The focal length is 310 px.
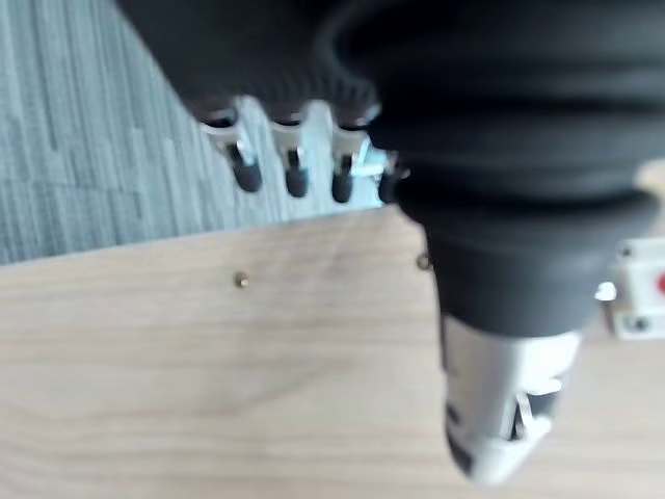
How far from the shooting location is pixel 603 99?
0.121ft

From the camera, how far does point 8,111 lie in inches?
24.51

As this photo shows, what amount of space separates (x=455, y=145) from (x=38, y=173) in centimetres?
90.8

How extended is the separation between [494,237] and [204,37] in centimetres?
6.0

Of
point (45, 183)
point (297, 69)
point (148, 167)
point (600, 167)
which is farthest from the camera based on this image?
point (148, 167)

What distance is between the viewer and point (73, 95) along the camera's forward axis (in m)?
0.76

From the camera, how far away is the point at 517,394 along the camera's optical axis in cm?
6.2

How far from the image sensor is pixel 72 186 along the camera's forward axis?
2.372ft

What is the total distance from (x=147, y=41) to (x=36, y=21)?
103.2 centimetres

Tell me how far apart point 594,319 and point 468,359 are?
0.289 feet

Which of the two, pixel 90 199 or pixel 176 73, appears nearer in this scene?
pixel 176 73

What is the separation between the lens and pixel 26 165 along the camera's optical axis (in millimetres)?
638

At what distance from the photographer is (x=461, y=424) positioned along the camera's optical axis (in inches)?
3.01

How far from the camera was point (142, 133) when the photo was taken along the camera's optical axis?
3.152 ft

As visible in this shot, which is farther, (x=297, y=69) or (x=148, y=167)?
(x=148, y=167)

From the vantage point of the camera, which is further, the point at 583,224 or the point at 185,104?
the point at 185,104

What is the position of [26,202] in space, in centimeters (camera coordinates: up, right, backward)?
(10.7, -62.7, -62.6)

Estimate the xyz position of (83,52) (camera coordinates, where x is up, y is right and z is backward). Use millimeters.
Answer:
(525, -662, -808)

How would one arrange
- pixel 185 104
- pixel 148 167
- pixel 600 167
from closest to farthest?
pixel 600 167
pixel 185 104
pixel 148 167

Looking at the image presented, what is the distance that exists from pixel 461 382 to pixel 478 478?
0.04m

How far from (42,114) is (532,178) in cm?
98.4

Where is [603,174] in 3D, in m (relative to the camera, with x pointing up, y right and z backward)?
(0.011, 0.035, -0.041)

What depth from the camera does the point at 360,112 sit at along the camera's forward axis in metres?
0.08
